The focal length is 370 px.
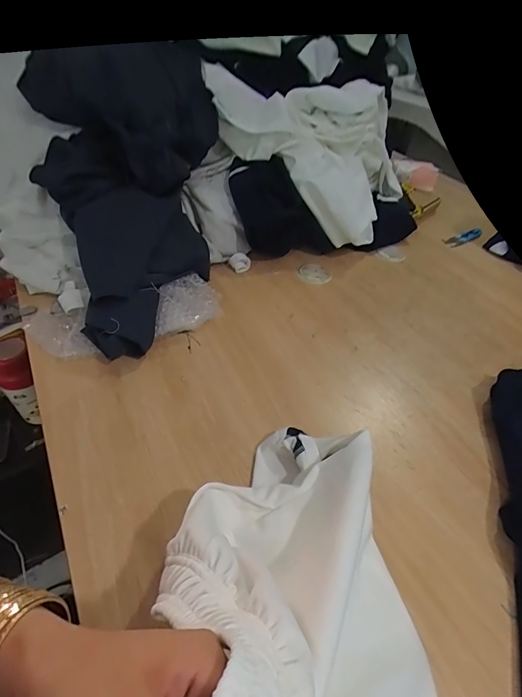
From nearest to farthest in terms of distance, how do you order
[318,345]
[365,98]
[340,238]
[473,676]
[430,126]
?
[473,676]
[318,345]
[340,238]
[365,98]
[430,126]

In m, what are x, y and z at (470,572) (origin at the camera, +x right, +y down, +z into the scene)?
(0.208, 0.222, 0.369)

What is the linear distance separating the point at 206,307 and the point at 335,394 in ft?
0.784

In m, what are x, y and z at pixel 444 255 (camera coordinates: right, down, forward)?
(0.392, -0.197, 0.794)

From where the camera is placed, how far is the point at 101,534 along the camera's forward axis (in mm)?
370

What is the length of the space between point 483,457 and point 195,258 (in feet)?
1.671

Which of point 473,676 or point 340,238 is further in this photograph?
point 340,238

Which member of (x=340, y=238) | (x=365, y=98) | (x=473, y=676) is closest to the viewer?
(x=473, y=676)

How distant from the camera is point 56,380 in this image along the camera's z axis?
49.2cm

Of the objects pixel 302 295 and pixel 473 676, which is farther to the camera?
pixel 302 295

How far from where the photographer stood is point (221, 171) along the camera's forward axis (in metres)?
0.731

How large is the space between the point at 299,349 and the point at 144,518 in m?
0.311

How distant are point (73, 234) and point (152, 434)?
1.296 feet

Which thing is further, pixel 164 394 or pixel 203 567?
pixel 164 394

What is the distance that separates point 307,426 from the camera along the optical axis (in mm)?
484

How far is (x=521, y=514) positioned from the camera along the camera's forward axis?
0.394m

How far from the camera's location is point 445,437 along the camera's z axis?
48.1 cm

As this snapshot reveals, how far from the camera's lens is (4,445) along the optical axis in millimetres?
799

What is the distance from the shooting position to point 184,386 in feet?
1.656

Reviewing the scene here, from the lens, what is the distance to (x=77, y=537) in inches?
14.51

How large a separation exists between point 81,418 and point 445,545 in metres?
0.437

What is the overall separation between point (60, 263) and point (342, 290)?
0.481 metres

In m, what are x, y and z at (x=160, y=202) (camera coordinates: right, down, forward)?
(-0.174, -0.253, 0.644)
